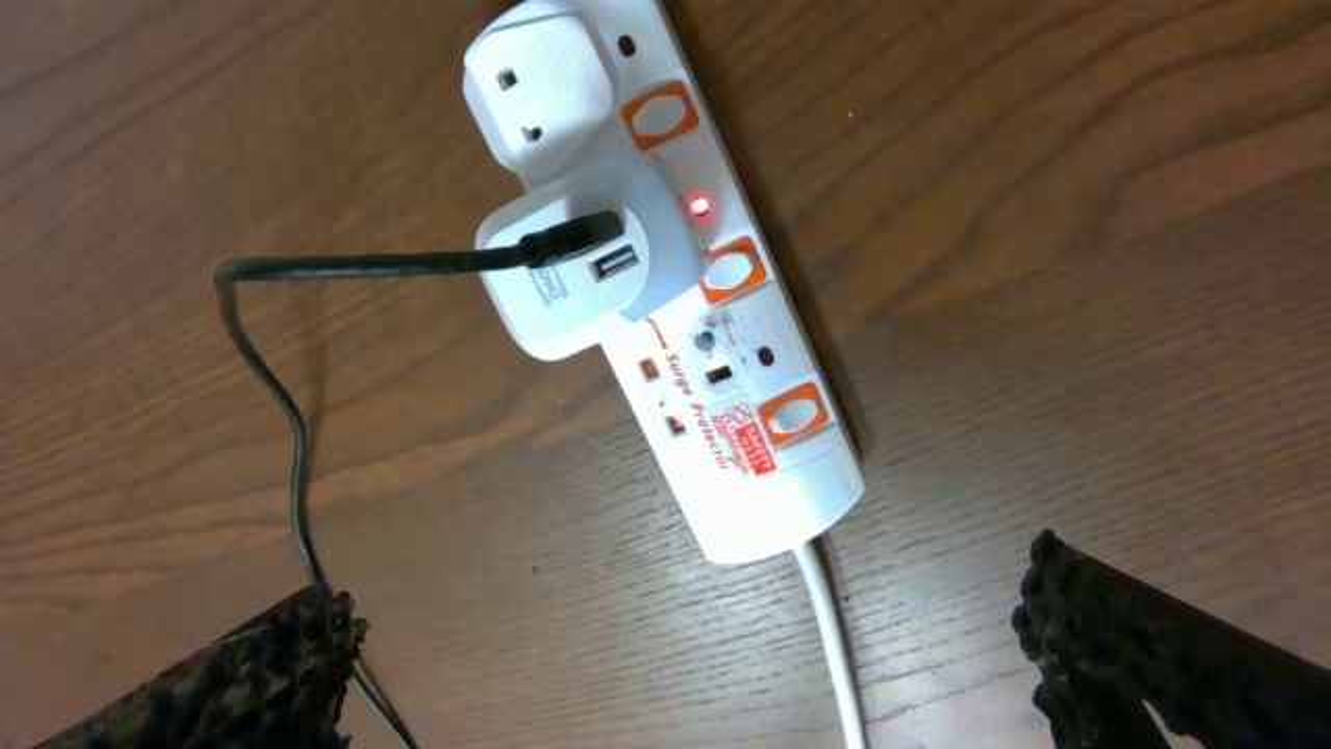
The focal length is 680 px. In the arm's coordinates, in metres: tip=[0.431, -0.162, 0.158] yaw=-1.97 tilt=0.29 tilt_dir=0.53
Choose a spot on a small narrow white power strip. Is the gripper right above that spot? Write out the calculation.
Small narrow white power strip: at (589, 111)
Spot straight below the gripper: (759, 370)
Offset right in the image ≈ -0.057 m
Offset up in the image ≈ 0.083 m
Image right, in the arm's axes = (cos(yaw), sin(yaw)) = (cos(-1.97), sin(-1.97)) = (-0.389, -0.921)
Image up, in the arm's axes = (-sin(yaw), cos(yaw)) = (0.921, -0.389)
Move = offset right · image right + offset up · image up = -0.057 · (-0.389, -0.921) + 0.083 · (0.921, -0.389) = (0.099, 0.020) m
New position = tip + move = (0.431, -0.162) + (0.099, 0.020) = (0.530, -0.142) m
Distance to move = √(0.099² + 0.020²) = 0.101 m
Lined up (within 0.02 m)? 0.101 ≥ 0.02, so no
